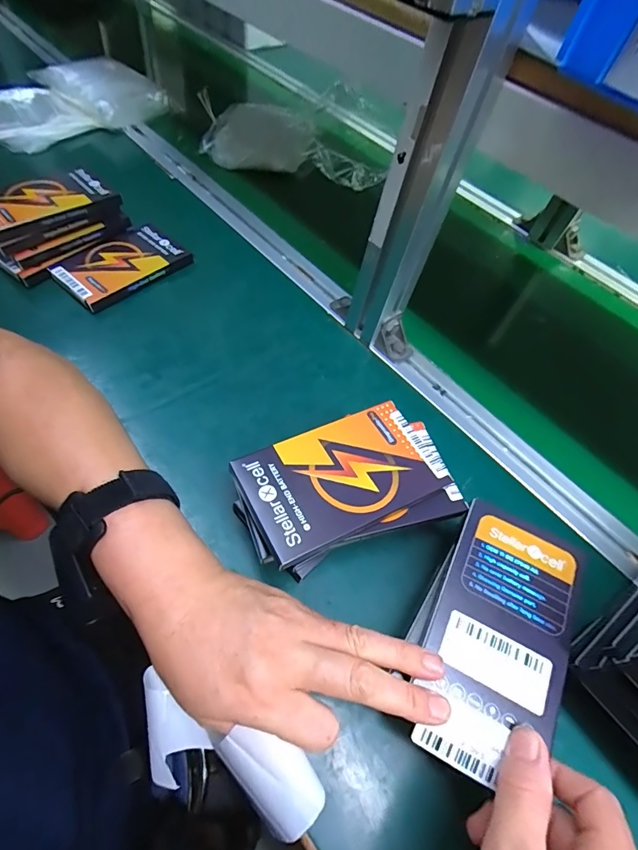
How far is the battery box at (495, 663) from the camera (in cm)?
24.5
